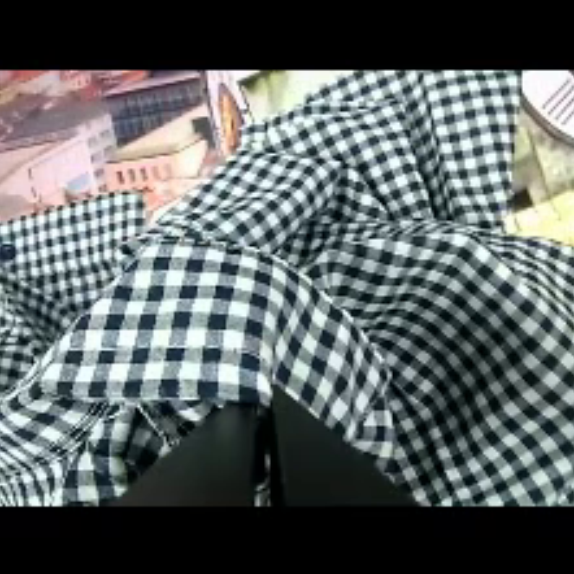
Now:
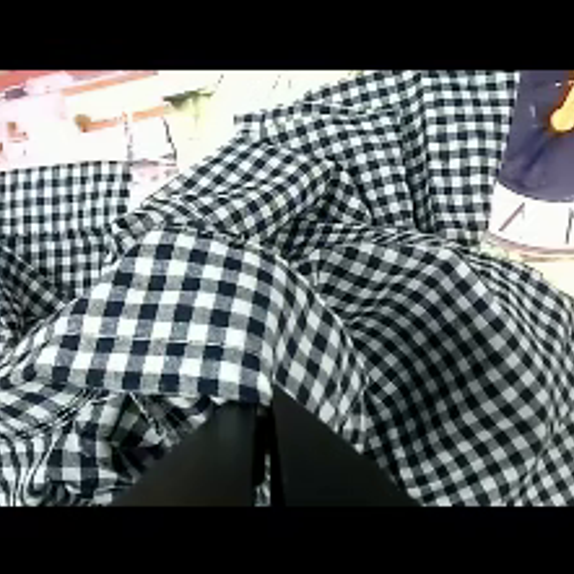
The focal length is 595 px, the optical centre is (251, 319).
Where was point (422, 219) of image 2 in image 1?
[440, 207]
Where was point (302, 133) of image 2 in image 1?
[305, 137]
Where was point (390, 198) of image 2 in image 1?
[404, 190]
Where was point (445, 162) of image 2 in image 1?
[456, 144]
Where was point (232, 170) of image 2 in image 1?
[236, 183]
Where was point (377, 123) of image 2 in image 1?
[380, 115]
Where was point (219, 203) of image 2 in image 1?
[223, 218]
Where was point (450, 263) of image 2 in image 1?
[467, 249]
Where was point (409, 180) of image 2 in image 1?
[421, 169]
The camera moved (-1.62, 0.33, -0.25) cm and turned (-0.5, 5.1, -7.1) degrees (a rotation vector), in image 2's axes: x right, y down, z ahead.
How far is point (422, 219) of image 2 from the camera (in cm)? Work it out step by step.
In image 1: (440, 207)
Lens distortion: small
Without the rotation = (440, 207) rotated by (0.5, -5.1, 7.1) degrees = (396, 225)
Shift in x = 396 - 422 = -26 px
Pixels from centre = 396 - 251 = 145 px
Depth = (focal length * move right - pixels from centre * move ahead) / shift = (595 * (-1.62) - 145 * (-0.25)) / (-26) = (-963.9 - (-36.25)) / (-26) = -927.65 / (-26) = 35.7 cm
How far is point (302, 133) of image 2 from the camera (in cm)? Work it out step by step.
In image 1: (305, 137)
Lens distortion: small
Without the rotation = (305, 137) rotated by (0.5, -5.1, 7.1) degrees = (274, 137)
Shift in x = 274 - 302 = -28 px
Pixels from centre = 274 - 251 = 23 px
Depth = (focal length * move right - pixels from centre * move ahead) / shift = (595 * (-1.62) - 23 * (-0.25)) / (-28) = (-963.9 - (-5.75)) / (-28) = -958.15 / (-28) = 34.2 cm
